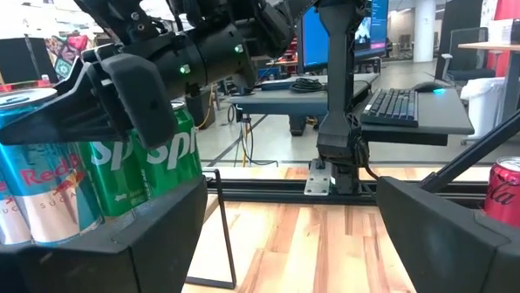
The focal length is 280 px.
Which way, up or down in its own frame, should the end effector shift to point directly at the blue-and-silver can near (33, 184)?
Down.

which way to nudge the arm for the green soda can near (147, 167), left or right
Left.

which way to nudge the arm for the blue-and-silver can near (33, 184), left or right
Left.

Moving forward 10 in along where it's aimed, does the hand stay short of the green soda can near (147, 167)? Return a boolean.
False

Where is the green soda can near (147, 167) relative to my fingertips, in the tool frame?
0.130 m left, 0.068 m down, 0.158 m forward.

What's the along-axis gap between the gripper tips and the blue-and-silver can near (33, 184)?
About 0.093 m.

